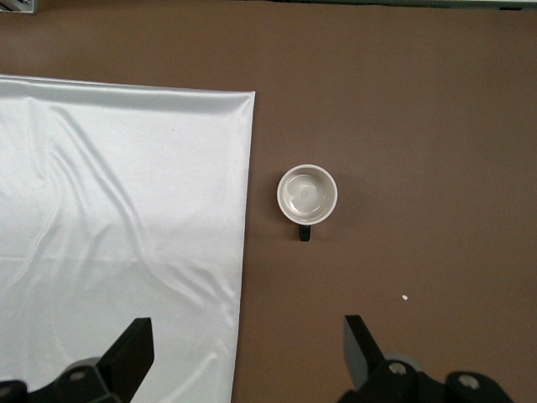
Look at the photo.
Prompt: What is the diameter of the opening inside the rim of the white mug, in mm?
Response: 88

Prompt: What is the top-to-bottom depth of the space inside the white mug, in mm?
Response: 79

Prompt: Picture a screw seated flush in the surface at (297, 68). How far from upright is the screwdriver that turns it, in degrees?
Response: 0

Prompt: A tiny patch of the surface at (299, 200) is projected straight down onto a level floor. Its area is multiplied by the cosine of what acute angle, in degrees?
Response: 1

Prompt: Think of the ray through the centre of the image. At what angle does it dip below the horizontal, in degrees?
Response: 86

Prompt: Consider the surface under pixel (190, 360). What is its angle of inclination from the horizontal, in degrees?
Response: 1

